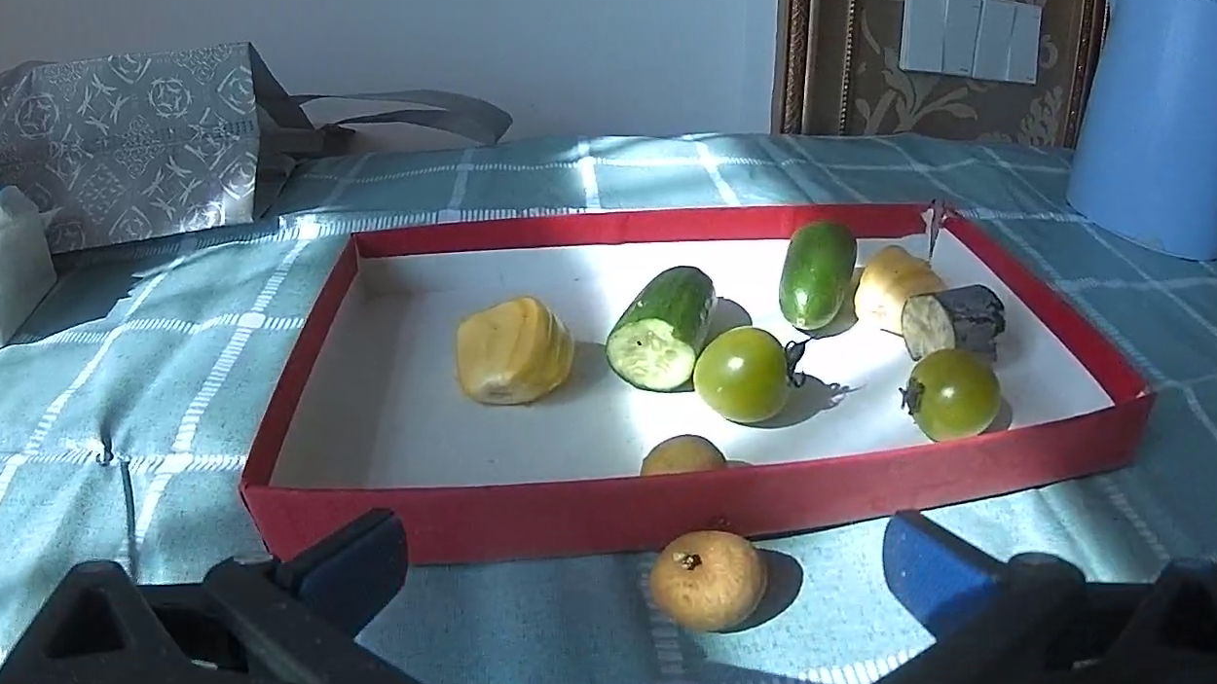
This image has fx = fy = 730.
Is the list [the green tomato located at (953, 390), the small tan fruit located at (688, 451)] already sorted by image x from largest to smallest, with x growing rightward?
yes
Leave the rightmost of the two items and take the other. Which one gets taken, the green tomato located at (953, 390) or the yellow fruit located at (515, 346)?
the yellow fruit
